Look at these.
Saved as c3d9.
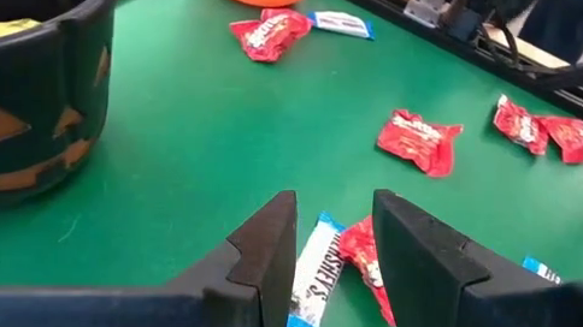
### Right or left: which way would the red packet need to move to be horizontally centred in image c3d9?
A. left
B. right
A

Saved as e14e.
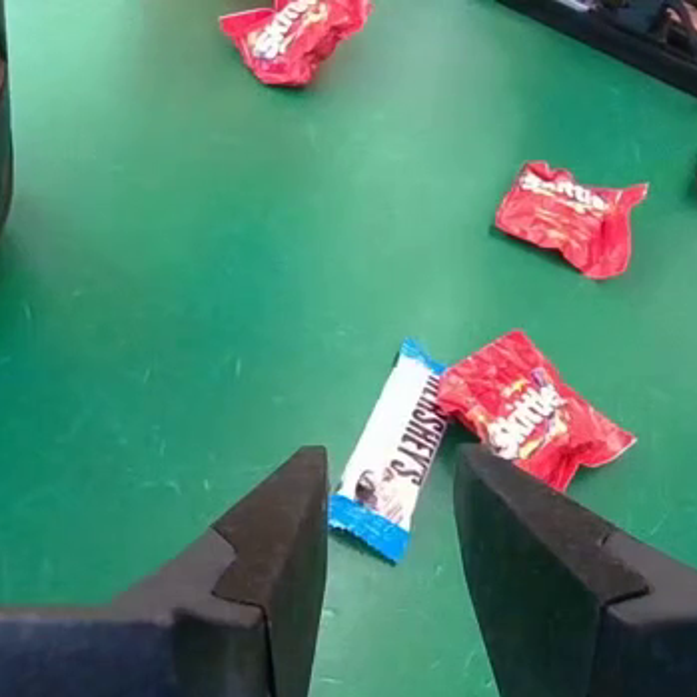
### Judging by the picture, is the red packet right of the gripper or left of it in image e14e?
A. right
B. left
A

